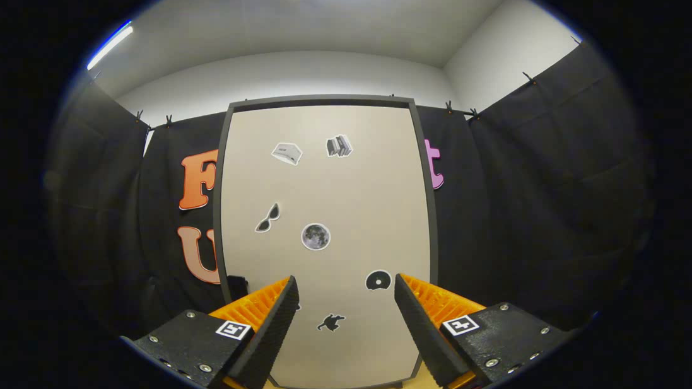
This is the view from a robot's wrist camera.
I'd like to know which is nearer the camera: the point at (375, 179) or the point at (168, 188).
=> point at (375, 179)
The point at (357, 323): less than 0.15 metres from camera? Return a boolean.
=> false
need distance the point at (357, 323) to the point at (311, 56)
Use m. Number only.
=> 2.06
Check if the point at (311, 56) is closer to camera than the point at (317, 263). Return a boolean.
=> false
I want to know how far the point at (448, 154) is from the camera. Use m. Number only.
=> 1.00
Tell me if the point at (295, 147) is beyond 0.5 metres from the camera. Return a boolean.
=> false
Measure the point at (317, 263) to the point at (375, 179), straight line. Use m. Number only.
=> 0.18
